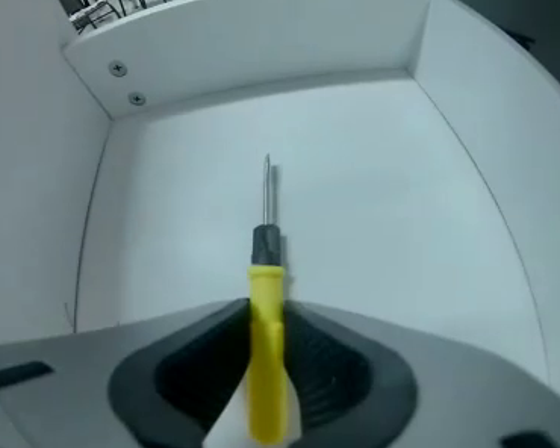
Estimate the real-world distance between the spot at (432, 197) and the spot at (379, 199). Answer in a sentence. Taking depth into account, the spot at (432, 197) and the spot at (379, 199) are 3.6 cm apart.
Estimate depth: the drawer @ (391, 214). Answer in a sentence. The drawer @ (391, 214) is at a depth of 12.7 cm.
What is the distance between the camera and the spot at (155, 53)? Answer in a sentence. The spot at (155, 53) lies at roughly 11.7 cm from the camera.
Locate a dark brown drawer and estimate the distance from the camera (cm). No dark brown drawer in view, so I can't say.
